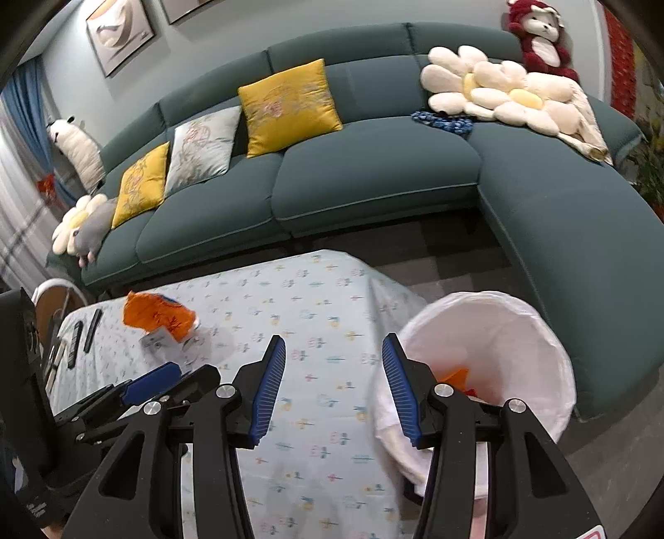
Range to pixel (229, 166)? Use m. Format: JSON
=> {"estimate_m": 0.997}
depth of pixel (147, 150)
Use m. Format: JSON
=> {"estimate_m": 1.109}
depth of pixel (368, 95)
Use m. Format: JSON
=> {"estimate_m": 0.952}
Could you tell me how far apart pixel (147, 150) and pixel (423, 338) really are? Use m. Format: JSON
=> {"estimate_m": 1.709}
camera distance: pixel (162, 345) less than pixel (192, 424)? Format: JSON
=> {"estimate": false}
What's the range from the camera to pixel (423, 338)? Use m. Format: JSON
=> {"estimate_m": 0.326}
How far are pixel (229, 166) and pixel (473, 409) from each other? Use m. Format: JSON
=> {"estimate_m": 1.189}
